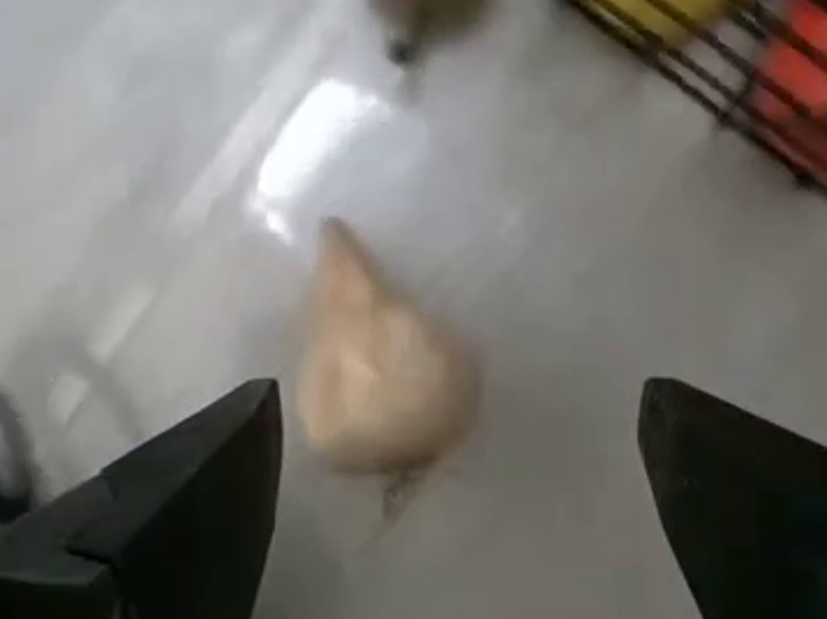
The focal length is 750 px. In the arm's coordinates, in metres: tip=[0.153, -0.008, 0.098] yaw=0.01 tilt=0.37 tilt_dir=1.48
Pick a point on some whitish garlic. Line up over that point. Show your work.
Whitish garlic: at (382, 377)
Going straight down, the gripper lands at: (422, 366)
Error right in the image ≈ -0.010 m
Error up in the image ≈ -0.002 m
Image right, in the arm's axes = (cos(yaw), sin(yaw)) = (cos(0.01), sin(0.01)) = (1.000, 0.010)
Image up, in the arm's axes = (-sin(yaw), cos(yaw)) = (-0.010, 1.000)
Move = error right × image right + error up × image up = -0.010 × (1.000, 0.010) + (-0.002) × (-0.010, 1.000) = (-0.010, -0.002) m
Target = tip + move = (0.153, -0.008) + (-0.010, -0.002) = (0.143, -0.010) m
Length of the move = √((-0.010)² + (-0.002)²) = 0.010 m
Lined up before the move (within 0.02 m)? 0.010 < 0.02, so yes
